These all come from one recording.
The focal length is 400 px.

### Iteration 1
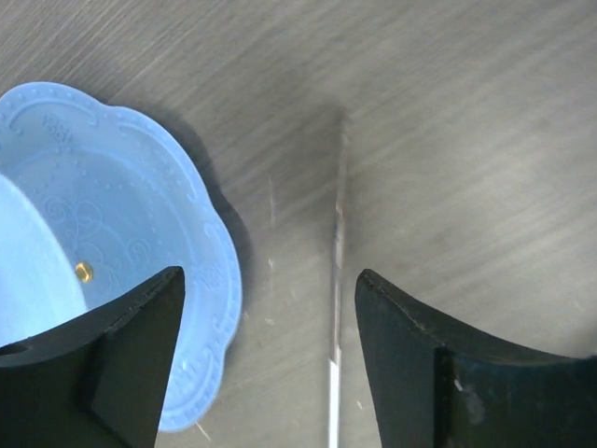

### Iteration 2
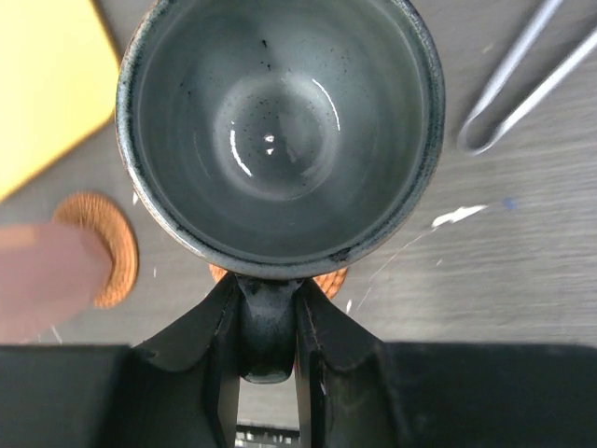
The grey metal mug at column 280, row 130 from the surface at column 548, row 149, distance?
170 millimetres.

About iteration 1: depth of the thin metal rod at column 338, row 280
256 millimetres.

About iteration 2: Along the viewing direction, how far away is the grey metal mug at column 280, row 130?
126 millimetres.

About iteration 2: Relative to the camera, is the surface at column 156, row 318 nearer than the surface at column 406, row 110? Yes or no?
No.

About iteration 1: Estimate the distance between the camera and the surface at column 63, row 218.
284 millimetres.

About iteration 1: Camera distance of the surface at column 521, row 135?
221 millimetres.

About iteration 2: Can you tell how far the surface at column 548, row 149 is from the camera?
222 millimetres.

